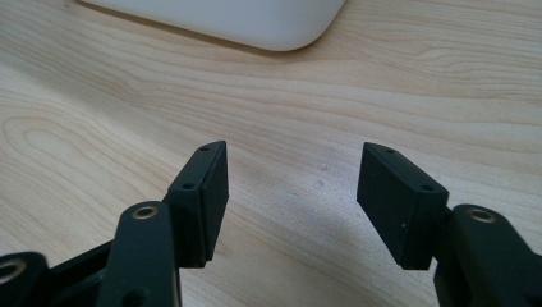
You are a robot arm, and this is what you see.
What distance separates the bin at pixel 244,19 from the camera? Measure in m.
Answer: 0.156
I need the actual distance from the spot at pixel 191,67 to the bin at pixel 244,19, not the on-screen one. Measure in m.
Answer: 0.050
What's the depth of the spot at pixel 85,265 in this frame? Measure in m.
Answer: 0.063
From this vantage point, how far off is the spot at pixel 324,280? Measure in m.
Answer: 0.114
Looking at this photo, what's the depth of the spot at pixel 317,160? Measure in m.
Answer: 0.141
How far is the spot at pixel 396,110 from me, looking through this camera? Measure in m.
Answer: 0.150
What is the true 3D distance from the spot at pixel 85,265 to the spot at pixel 396,110? Measure in m.
Answer: 0.150
Looking at this photo, what's the depth of the spot at pixel 307,79? Measure in m.
Answer: 0.167
